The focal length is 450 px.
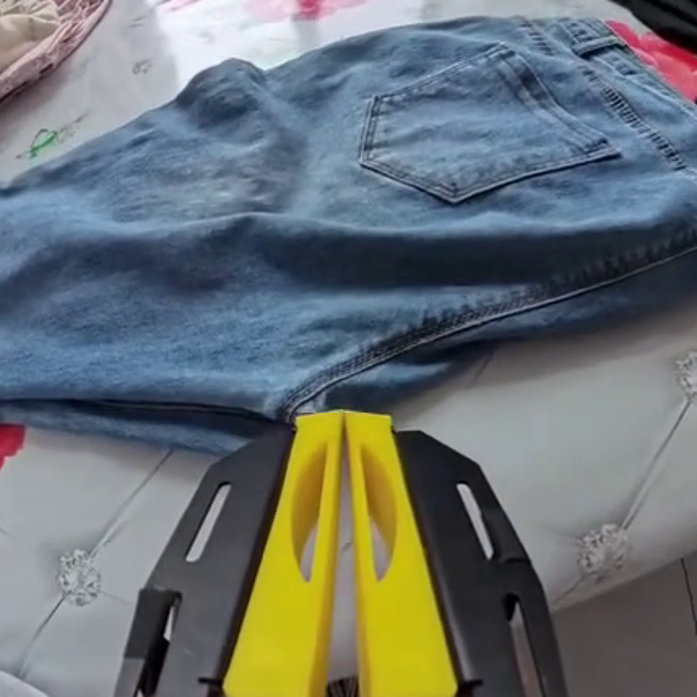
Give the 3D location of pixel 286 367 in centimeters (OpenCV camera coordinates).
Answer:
(-4.0, 1.2, 29.4)

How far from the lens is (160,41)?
1.824 ft

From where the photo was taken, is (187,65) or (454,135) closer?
(454,135)

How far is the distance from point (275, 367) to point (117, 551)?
161 mm

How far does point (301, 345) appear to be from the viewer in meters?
0.300

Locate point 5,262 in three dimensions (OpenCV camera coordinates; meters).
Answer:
(-0.307, -0.091, 0.345)

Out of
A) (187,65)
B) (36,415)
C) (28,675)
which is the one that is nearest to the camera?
(28,675)

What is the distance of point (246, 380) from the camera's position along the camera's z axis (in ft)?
0.949

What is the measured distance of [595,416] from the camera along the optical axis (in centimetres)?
26.9

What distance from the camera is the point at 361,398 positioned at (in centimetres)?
28.5

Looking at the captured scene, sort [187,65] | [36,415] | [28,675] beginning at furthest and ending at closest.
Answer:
1. [187,65]
2. [36,415]
3. [28,675]

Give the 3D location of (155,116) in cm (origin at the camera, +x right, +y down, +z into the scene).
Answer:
(-20.5, -26.3, 45.0)

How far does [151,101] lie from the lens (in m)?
0.483

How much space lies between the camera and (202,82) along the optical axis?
1.475ft

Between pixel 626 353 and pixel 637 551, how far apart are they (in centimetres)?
13.2

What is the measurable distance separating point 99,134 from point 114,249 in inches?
9.53

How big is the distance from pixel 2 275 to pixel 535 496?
1.505ft

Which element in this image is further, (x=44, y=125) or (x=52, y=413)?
(x=44, y=125)

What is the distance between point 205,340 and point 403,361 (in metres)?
0.135

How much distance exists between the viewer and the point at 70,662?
21.8 cm

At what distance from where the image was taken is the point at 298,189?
37.1 centimetres

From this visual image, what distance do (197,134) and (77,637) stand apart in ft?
1.476

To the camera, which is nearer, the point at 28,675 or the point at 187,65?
the point at 28,675
